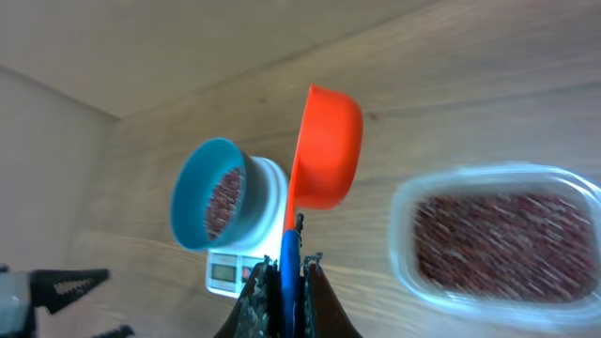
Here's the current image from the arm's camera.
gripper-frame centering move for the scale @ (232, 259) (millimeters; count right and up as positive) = (-106, -262)
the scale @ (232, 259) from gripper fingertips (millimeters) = 417
